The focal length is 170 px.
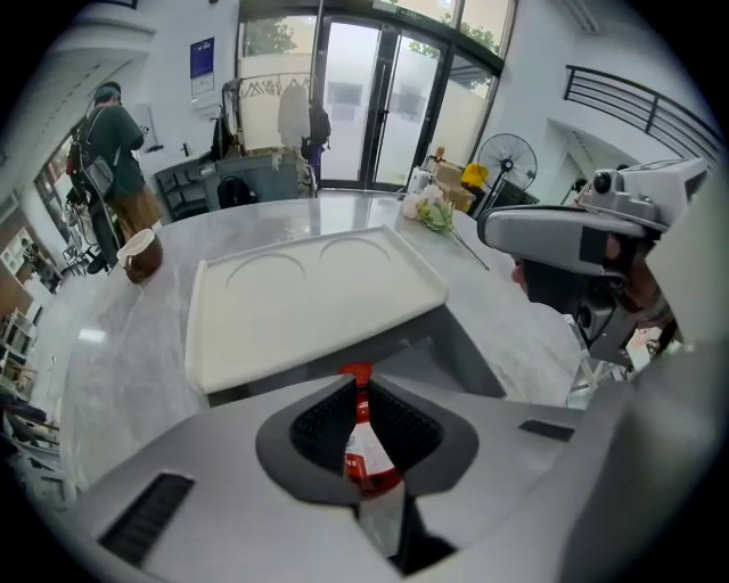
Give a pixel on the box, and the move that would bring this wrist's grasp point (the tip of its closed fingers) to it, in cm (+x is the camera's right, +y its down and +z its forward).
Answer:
(306, 302), offset (-5.8, -4.4, 4.0)

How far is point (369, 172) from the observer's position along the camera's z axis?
2338 millimetres

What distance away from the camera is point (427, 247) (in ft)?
1.210

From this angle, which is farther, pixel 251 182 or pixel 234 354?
pixel 251 182

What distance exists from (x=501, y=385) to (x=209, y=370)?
0.831 feet

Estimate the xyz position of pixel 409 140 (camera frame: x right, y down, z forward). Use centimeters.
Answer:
(69.3, -222.4, 200.8)

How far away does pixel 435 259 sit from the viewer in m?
0.345

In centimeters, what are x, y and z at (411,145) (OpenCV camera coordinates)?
(73.8, -219.0, 206.5)

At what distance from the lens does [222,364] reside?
10.0 centimetres

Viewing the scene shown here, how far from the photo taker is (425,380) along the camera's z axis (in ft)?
0.588

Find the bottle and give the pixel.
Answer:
(362, 446)

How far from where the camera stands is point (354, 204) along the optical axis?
467mm

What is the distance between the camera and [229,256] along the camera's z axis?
6.42 inches

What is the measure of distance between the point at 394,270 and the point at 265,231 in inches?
11.66

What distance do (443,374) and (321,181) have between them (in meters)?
2.858

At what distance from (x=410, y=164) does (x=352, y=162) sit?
0.921 metres

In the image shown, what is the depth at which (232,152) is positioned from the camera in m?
1.379

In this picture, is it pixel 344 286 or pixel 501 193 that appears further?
pixel 501 193

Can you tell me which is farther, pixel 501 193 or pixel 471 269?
pixel 501 193
